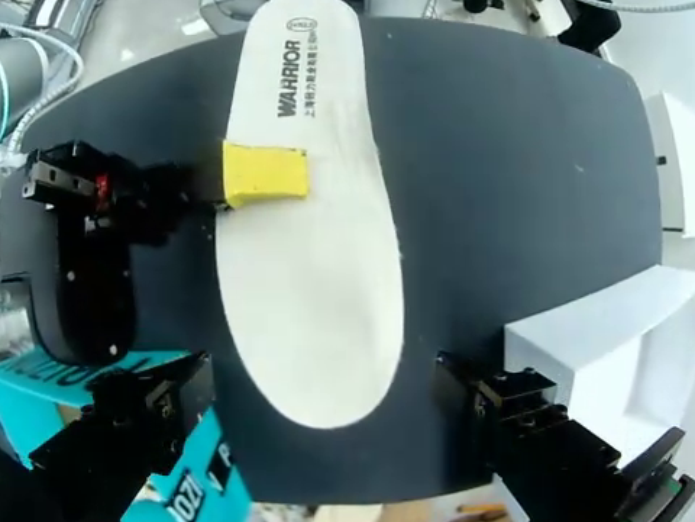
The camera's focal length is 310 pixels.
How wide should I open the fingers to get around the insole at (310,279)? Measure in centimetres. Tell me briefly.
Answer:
To fit around the insole at (310,279), the fingers should spread 8.0cm.
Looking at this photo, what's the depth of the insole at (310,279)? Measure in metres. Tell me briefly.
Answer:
The insole at (310,279) has a depth from the camera of 0.136m.
